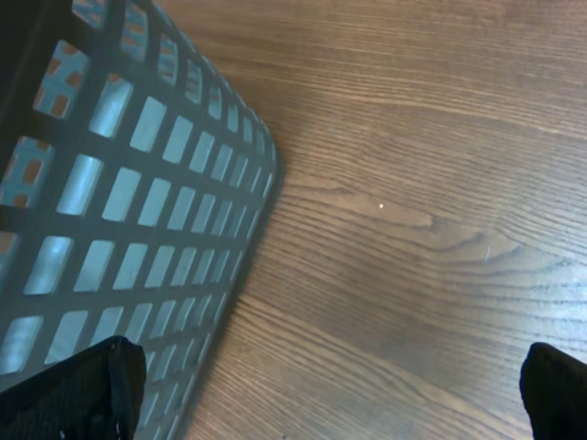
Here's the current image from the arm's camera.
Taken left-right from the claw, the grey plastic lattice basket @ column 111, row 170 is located 98 millimetres to the left.
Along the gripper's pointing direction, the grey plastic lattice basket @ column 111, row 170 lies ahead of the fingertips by 100 millimetres.
